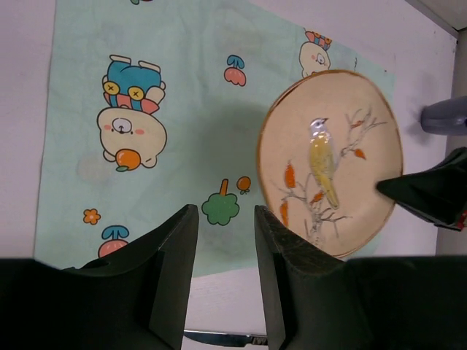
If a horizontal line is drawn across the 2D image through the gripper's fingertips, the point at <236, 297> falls below it.
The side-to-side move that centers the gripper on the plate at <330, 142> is 10.4 cm right.
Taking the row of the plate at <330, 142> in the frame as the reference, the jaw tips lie below it.
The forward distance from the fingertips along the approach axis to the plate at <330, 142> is 13.2 cm.
